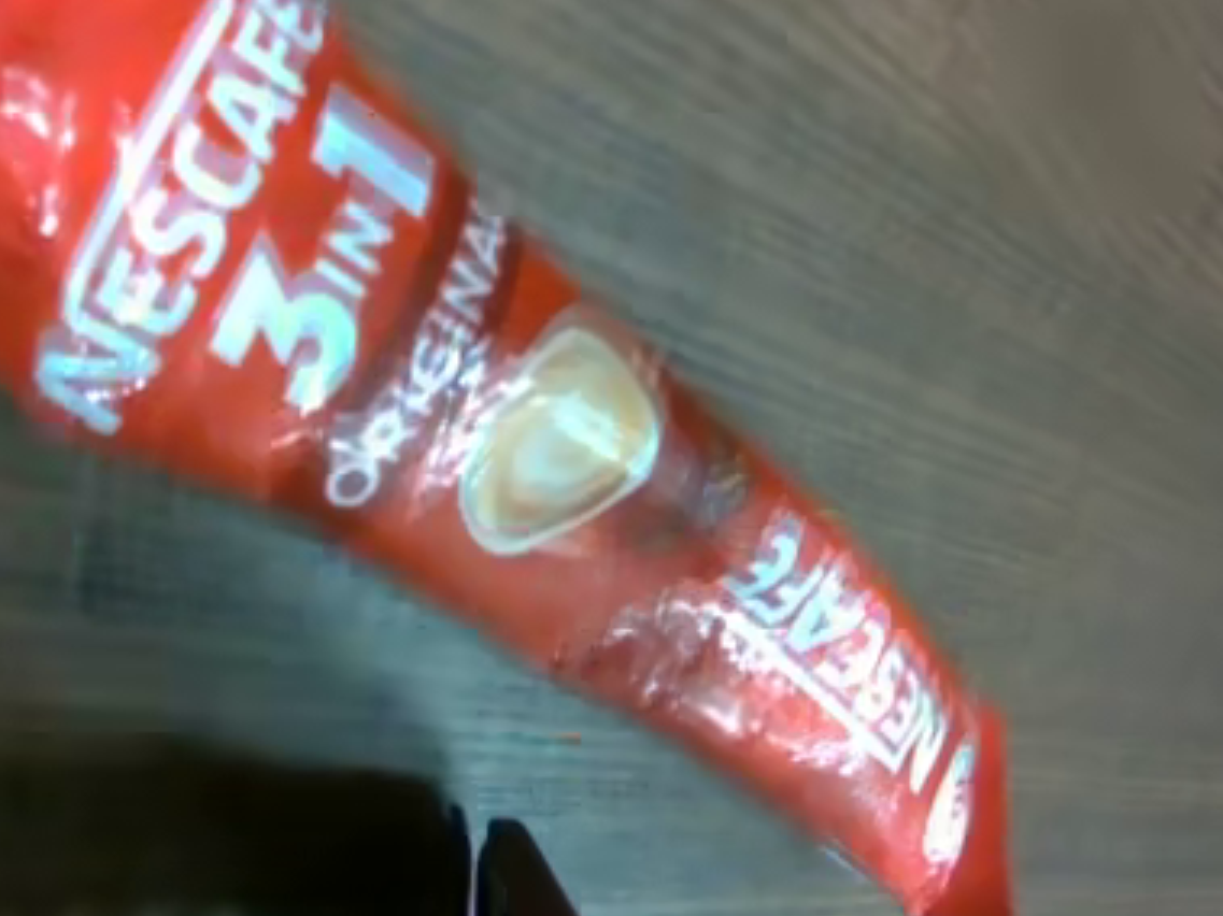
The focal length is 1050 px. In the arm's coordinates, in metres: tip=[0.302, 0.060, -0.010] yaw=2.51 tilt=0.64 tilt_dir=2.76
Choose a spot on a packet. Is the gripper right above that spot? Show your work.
Packet: at (72, 159)
Spot straight below the gripper: (442, 847)
Offset right in the image ≈ -0.030 m
Offset up in the image ≈ 0.061 m
Image right, in the arm's axes = (cos(yaw), sin(yaw)) = (cos(2.51), sin(2.51)) = (-0.807, 0.590)
Image up, in the arm's axes = (-sin(yaw), cos(yaw)) = (-0.590, -0.807)
Move = offset right × image right + offset up × image up = -0.030 × (-0.807, 0.590) + 0.061 × (-0.590, -0.807) = (-0.012, -0.067) m
Goal = tip + move = (0.302, 0.060) + (-0.012, -0.067) = (0.290, -0.007) m
Distance to move = √((-0.012)² + (-0.067)²) = 0.068 m
Lined up (within 0.02 m)? 0.068 ≥ 0.02, so no
